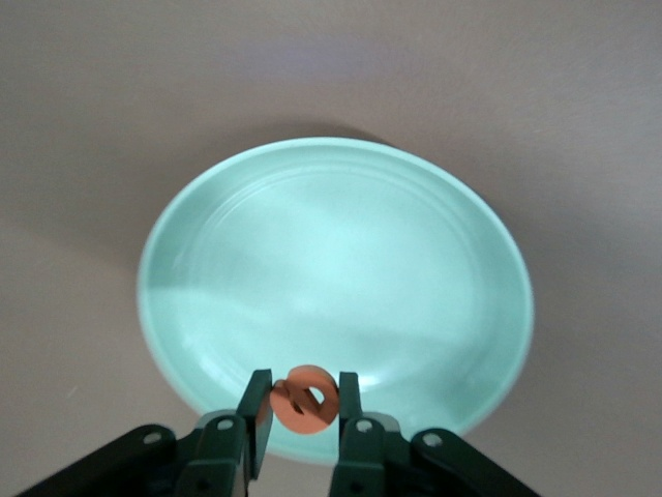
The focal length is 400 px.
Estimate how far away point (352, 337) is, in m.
0.23
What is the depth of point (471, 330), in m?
0.22
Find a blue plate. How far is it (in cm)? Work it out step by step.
Location: (338, 254)
Endpoints: (141, 260), (532, 305)
Span in the image = √((532 - 141)² + (305 - 260)²) = 394 px
Actual span ≈ 18.9 cm
Depth = focal length · actual span / span in the image = 400 · 18.9 / 394 = 19.2 cm
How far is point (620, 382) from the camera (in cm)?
23.6
